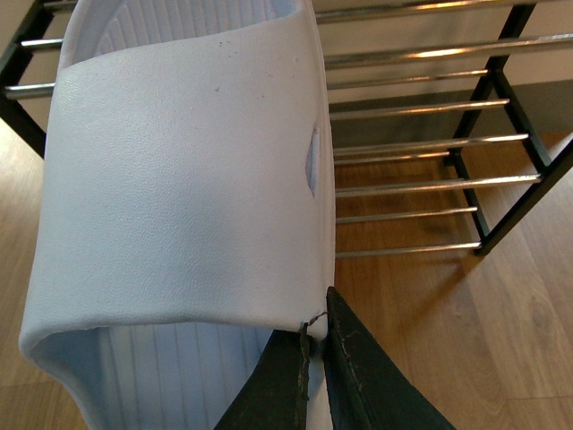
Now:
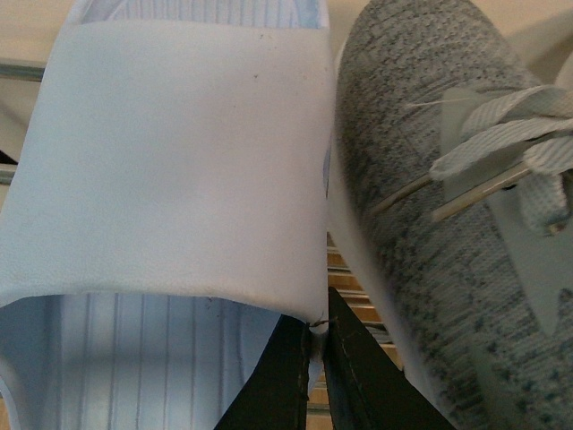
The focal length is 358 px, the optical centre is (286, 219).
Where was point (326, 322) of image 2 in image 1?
on the gripper
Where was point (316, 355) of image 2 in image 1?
on the gripper
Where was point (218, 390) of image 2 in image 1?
out of view
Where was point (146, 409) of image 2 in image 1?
out of view
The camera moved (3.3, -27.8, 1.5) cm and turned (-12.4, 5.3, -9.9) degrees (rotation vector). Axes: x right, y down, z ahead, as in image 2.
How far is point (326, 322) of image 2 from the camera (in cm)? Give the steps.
In image 1: it moves with the camera, so can't triangulate
Depth by eye ≈ 8.0 cm
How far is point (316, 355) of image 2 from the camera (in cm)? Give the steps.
In image 1: it moves with the camera, so can't triangulate
Depth by eye ≈ 8.2 cm
